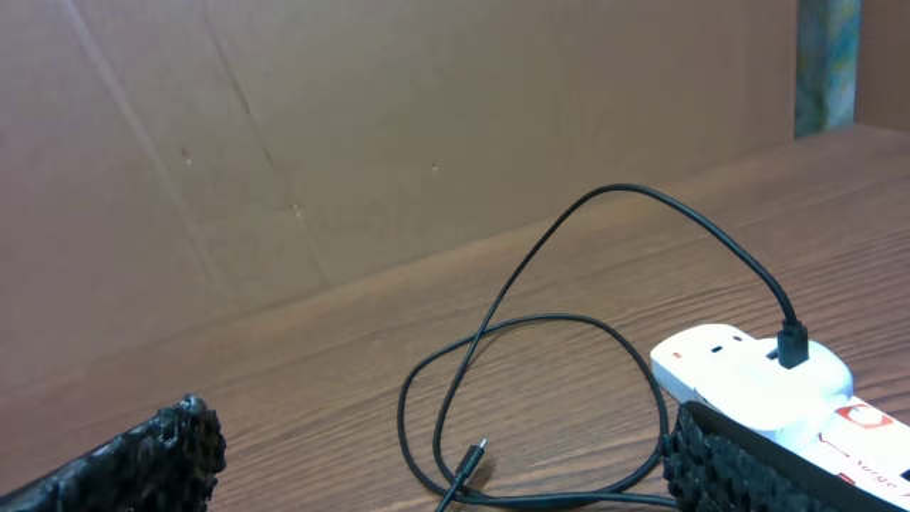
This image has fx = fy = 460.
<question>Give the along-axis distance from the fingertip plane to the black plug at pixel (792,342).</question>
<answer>approx. 123 mm</answer>
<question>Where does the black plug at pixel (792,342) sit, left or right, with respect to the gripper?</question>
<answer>right</answer>
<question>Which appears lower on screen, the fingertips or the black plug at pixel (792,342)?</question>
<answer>the fingertips</answer>
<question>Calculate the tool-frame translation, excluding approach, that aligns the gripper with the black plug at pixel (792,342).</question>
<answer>174 mm right, then 66 mm down</answer>
